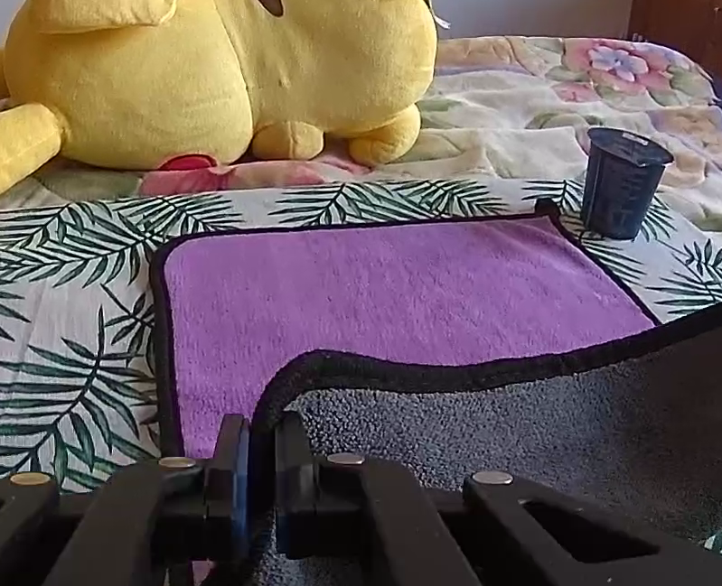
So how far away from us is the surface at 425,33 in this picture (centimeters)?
56.3
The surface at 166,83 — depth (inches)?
19.0
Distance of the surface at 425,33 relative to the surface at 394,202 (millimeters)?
189
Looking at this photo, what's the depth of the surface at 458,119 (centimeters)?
69.5
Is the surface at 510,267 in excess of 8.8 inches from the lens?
Yes.
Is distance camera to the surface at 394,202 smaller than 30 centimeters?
No.
